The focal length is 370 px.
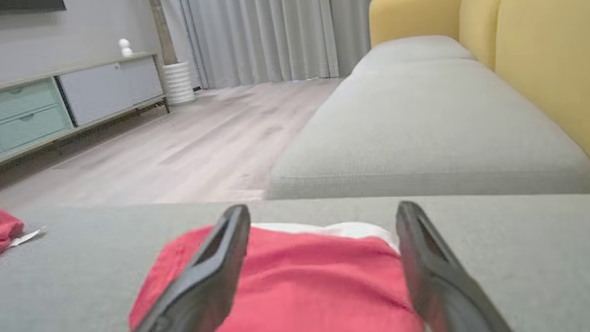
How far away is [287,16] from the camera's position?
11.953 feet

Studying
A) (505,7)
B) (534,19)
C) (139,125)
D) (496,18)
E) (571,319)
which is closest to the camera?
(571,319)

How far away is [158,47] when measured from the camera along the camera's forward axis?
140.58 inches

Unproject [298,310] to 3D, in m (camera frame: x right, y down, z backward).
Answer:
(0.002, 0.083, -0.206)

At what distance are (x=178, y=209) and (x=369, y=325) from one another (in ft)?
1.164

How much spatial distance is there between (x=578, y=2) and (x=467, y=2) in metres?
1.648

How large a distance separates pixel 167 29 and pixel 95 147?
1.425m

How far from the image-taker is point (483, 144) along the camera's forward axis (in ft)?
1.943

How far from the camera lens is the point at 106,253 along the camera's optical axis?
1.323 ft

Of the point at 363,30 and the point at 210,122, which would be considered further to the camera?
the point at 363,30

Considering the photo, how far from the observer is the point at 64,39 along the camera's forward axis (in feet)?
8.770

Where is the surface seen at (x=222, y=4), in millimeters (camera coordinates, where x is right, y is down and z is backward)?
(-723, -1614, -3797)

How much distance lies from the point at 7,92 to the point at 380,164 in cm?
217.6

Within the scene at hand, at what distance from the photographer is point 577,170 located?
0.527 m

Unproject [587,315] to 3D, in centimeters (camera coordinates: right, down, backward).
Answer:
(19.5, 9.9, -22.2)

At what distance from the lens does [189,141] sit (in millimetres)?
2266

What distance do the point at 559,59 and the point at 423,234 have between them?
859 mm

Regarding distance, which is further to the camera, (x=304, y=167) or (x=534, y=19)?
(x=534, y=19)

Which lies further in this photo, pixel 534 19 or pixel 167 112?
pixel 167 112

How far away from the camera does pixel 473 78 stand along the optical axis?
3.409ft

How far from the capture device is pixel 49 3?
248.7 centimetres

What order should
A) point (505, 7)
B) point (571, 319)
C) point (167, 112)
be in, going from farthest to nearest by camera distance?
point (167, 112)
point (505, 7)
point (571, 319)

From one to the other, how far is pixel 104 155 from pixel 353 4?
8.288ft
